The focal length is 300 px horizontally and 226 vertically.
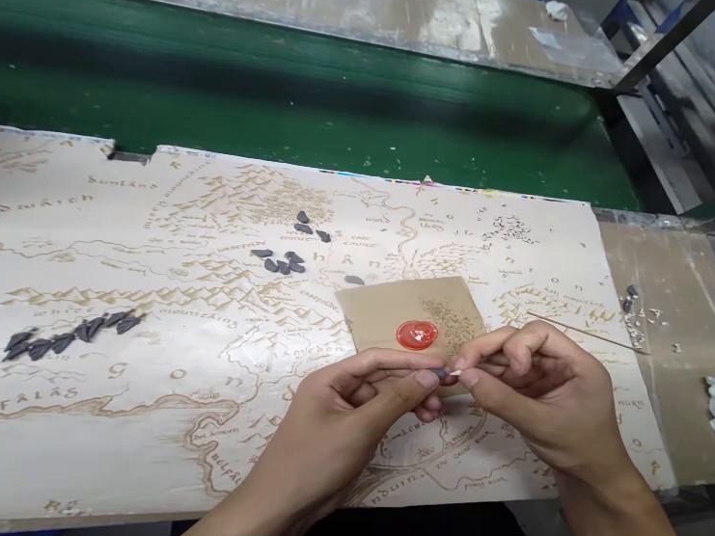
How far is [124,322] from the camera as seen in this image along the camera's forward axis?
0.281 metres

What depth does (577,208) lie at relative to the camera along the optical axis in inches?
15.79

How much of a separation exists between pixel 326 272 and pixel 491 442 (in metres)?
0.267

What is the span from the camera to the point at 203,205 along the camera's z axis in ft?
1.150

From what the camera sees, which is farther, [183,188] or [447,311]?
[183,188]

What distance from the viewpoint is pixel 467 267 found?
33.7 cm

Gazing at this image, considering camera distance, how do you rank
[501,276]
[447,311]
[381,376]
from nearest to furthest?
[381,376]
[447,311]
[501,276]

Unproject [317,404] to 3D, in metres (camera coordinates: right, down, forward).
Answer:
(-0.024, 0.111, 0.176)

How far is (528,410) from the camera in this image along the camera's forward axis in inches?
5.97

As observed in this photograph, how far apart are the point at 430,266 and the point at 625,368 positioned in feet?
0.861

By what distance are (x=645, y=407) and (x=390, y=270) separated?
0.333 meters

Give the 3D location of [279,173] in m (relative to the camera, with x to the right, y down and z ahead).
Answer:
(-0.088, -0.143, 0.382)

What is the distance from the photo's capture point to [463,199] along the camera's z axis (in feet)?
1.273

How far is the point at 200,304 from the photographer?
296 millimetres

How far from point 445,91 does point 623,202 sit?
0.372 m

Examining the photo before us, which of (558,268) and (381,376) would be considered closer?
(381,376)

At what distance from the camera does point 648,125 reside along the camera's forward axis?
0.543 m

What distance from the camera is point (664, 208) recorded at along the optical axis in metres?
0.461

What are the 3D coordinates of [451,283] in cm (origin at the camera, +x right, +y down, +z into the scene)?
(10.3, 2.3, 31.6)

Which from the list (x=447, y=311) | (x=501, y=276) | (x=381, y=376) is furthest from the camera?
(x=501, y=276)

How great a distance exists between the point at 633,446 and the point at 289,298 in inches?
15.52

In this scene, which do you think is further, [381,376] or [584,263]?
[584,263]

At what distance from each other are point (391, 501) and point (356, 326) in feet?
0.625
